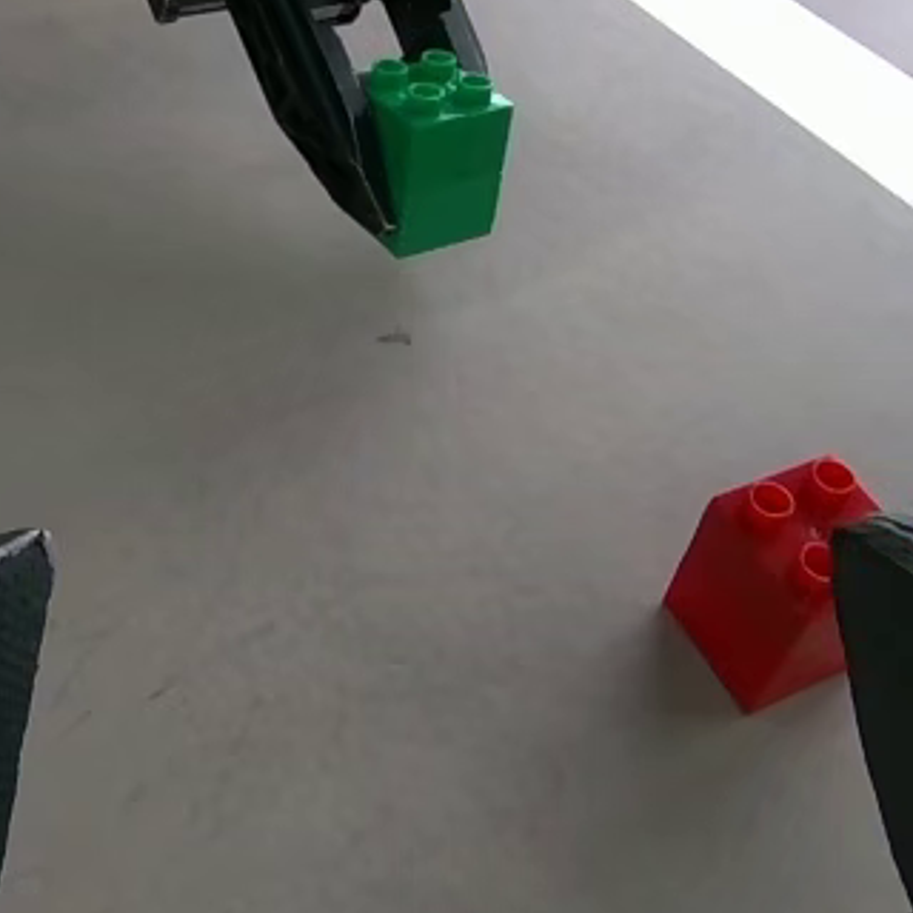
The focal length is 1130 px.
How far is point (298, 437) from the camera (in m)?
0.26
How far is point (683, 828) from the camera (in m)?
0.20
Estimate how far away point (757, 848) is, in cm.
20.2
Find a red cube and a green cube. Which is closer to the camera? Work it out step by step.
Red cube: at (748, 594), depth ≈ 21.1 cm
Green cube: at (443, 121), depth ≈ 26.2 cm
Compare the depths: 21.1 < 26.2
Answer: red cube
